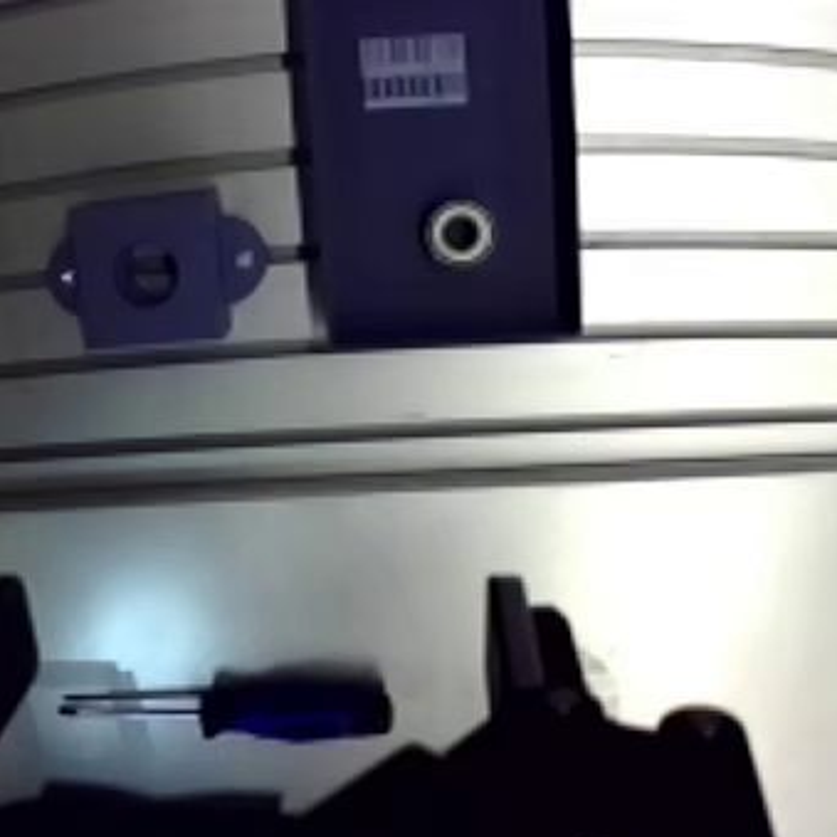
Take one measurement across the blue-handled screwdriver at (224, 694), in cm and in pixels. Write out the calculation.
Actual span ≈ 3.9 cm
Endpoints: (224, 670), (224, 734)
Span in pixels = 734 − 670 = 64 px
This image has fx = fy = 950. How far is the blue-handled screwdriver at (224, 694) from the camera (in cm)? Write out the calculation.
Depth = focal length × actual span / span in pixels = 950 × 3.9 / 64 = 57.9 cm
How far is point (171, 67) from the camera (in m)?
0.436
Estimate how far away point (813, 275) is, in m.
0.475
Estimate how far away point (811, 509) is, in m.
0.516
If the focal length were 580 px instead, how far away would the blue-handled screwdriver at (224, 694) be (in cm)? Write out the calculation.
Depth = focal length × actual span / span in pixels = 580 × 3.9 / 64 = 35.3 cm
